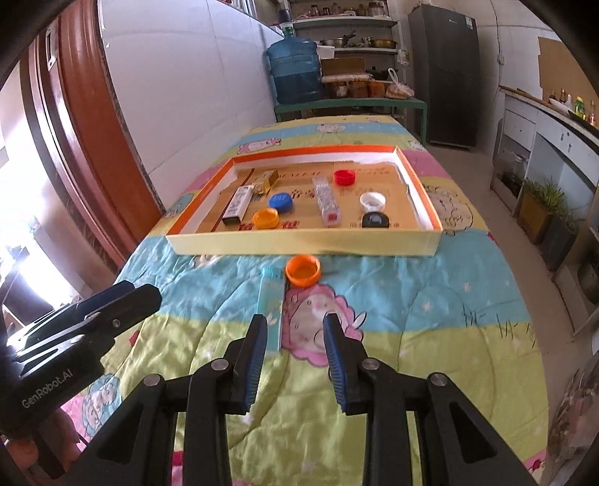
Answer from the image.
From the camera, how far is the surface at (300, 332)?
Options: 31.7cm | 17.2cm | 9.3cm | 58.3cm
17.2cm
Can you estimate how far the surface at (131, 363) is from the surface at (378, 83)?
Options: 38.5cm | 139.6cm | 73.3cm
139.6cm
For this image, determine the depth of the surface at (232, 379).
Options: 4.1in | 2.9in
2.9in
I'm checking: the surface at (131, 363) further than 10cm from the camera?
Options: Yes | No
Yes
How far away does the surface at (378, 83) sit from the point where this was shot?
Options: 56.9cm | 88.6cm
88.6cm
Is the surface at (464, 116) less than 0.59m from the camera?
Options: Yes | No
No
